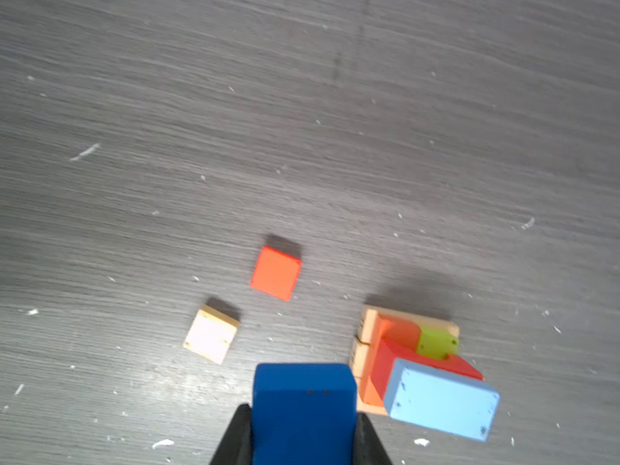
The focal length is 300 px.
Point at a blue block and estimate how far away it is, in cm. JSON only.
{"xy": [305, 395], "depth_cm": 7.9}
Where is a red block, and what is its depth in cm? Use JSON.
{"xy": [278, 268], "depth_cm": 21.5}
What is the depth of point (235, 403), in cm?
24.1
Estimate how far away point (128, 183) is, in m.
0.220
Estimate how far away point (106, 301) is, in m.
0.229
